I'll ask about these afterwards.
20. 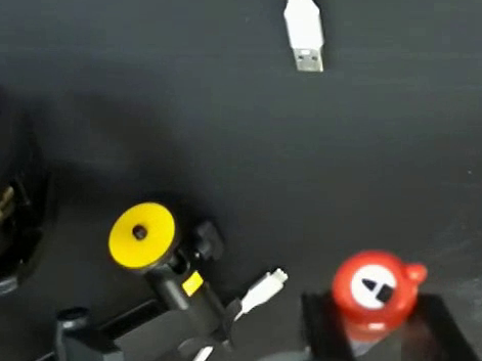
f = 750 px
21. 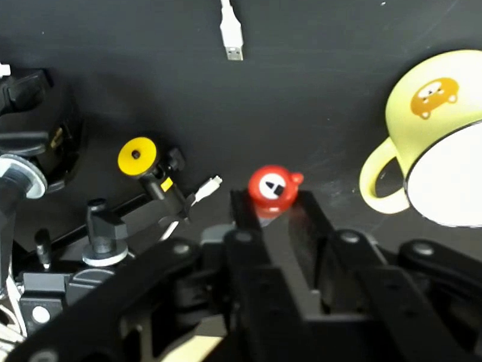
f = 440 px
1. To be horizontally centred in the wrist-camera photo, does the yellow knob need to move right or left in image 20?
right
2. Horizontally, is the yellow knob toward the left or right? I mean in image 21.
left
